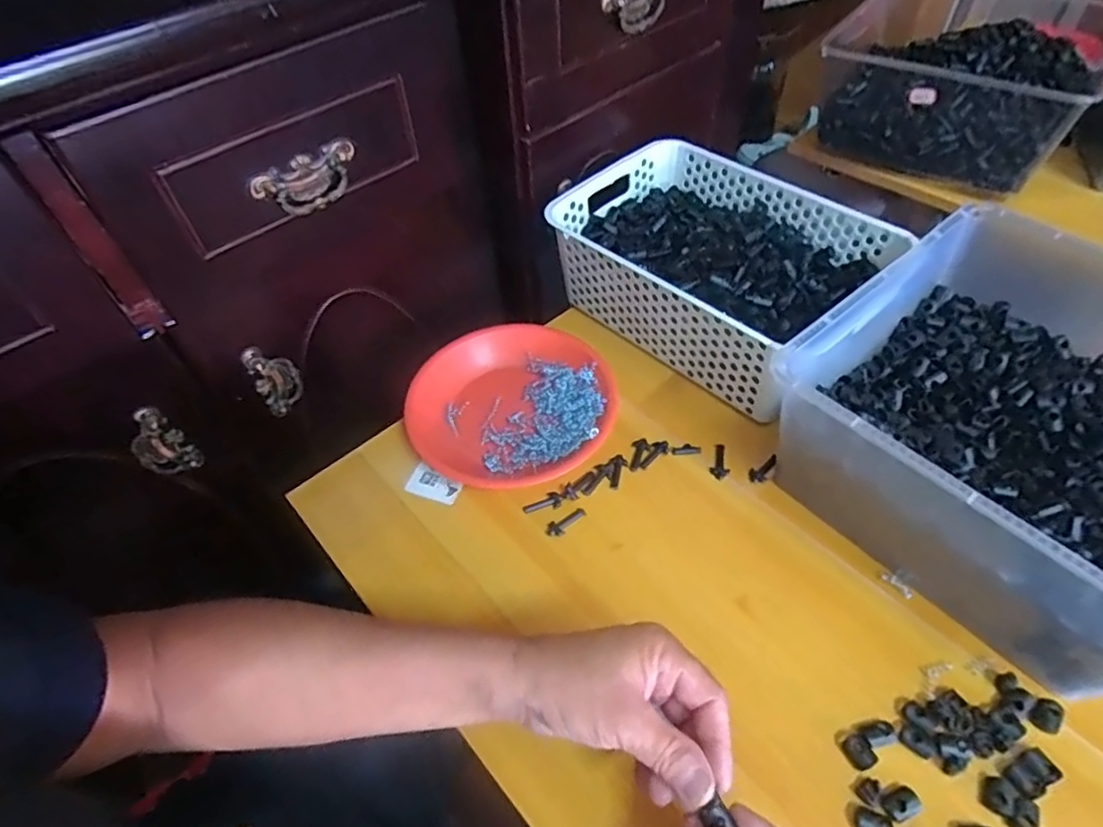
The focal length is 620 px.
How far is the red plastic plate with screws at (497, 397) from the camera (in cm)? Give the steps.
Edges: (403, 407), (618, 407)
Actual size ≈ 20.5 cm
Apparent size = 618 - 403 = 215 px
Depth = focal length * actual size / apparent size = 620 * 20.5 / 215 = 59.1 cm
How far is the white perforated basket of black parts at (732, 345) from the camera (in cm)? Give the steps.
Edges: (545, 209), (917, 239)
Actual size ≈ 37.9 cm
Apparent size = sqrt((917 - 545)^2 + (239 - 209)^2) = 373 px
Depth = focal length * actual size / apparent size = 620 * 37.9 / 373 = 63.0 cm
